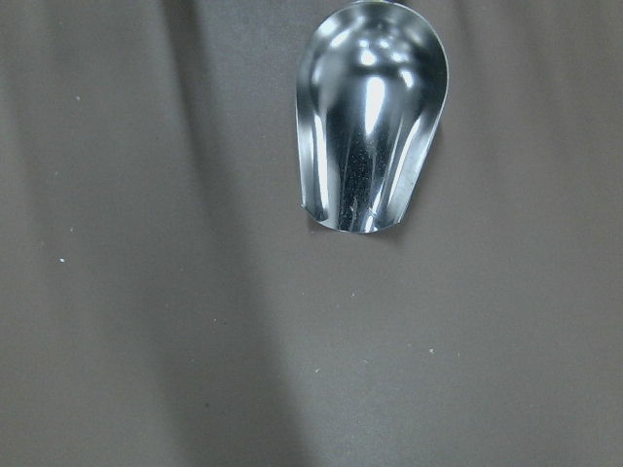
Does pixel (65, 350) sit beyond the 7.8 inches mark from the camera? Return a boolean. true
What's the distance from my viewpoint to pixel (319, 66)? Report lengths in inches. The camera is 11.6 inches from pixel (319, 66).
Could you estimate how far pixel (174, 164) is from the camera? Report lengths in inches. Somewhere near 12.8 inches.
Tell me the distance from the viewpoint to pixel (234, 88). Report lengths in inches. It's about 12.8 inches away.
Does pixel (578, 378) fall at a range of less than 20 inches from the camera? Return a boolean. true
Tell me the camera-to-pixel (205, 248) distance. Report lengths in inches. Pixel (205, 248) sits about 12.8 inches away.
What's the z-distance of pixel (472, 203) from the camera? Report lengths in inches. Estimated at 12.7 inches.
